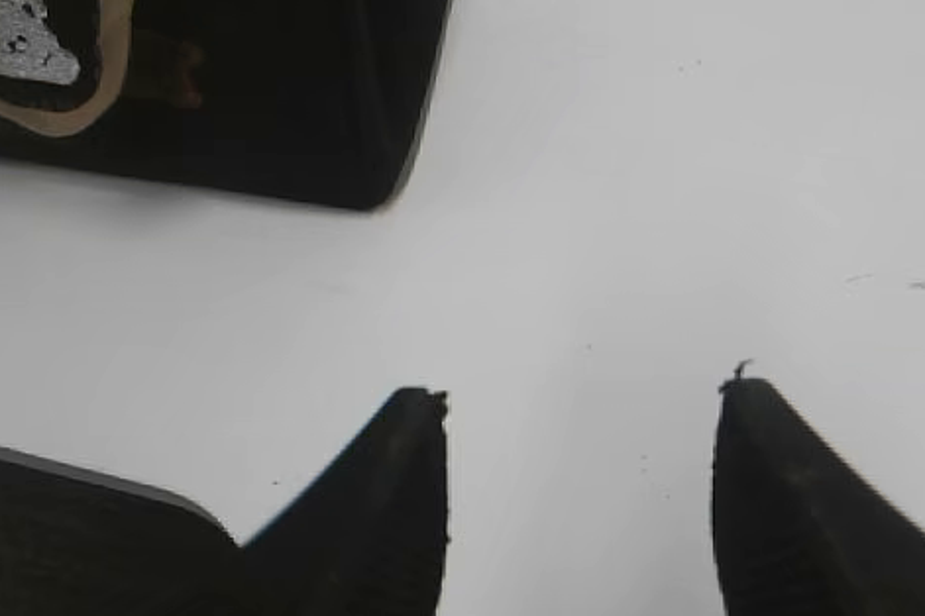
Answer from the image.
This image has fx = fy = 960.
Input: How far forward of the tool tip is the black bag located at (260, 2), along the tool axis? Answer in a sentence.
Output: Along where the gripper points, the separation between its tips and the black bag located at (260, 2) is 24 centimeters.
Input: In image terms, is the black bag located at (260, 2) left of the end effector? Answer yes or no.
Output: yes
